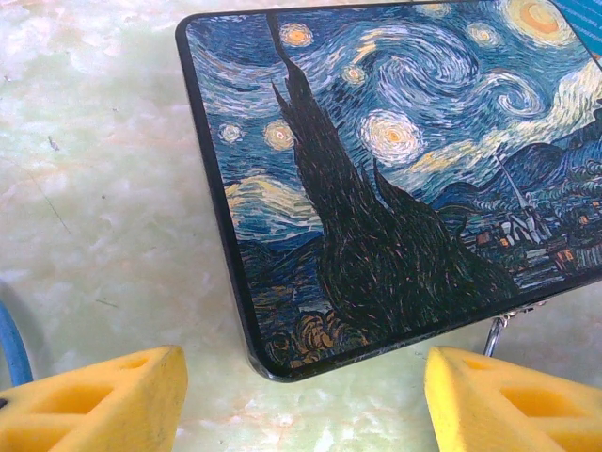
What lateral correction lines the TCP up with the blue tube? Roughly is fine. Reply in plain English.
14 centimetres to the left, roughly.

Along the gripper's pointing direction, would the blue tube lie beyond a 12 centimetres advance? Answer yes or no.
no

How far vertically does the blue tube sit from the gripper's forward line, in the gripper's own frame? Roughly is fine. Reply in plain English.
Move 7 centimetres down.

